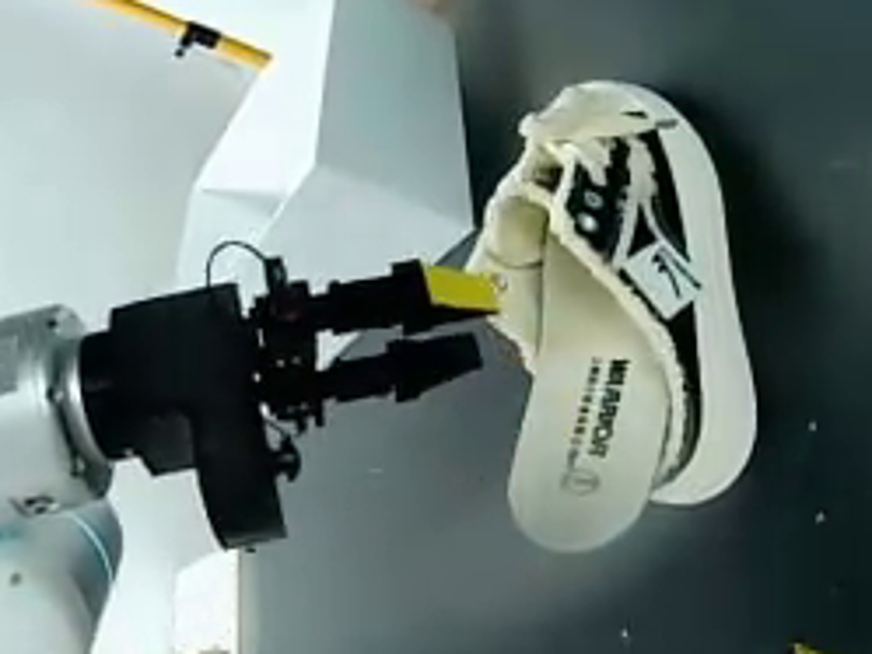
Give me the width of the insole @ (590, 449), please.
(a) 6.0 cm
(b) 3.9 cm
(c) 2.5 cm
a
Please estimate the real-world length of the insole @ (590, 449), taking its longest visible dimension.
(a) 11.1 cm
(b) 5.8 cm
a
